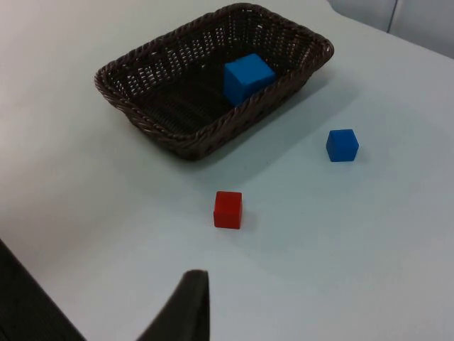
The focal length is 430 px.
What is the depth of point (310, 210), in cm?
49.6
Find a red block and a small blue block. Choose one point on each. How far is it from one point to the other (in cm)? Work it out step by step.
Red block: at (227, 209), depth ≈ 46.1 cm
Small blue block: at (342, 145), depth ≈ 52.8 cm
Offset in the image plane ≈ 15.8 cm
Depth offset = 52.8 − 46.1 = 6.7 cm
Straight-line distance = √(offset in the image plane² + depth offset²) = √(15.8² + 6.7²) = 17.2 cm
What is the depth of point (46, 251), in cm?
46.0
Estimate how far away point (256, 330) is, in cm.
40.3
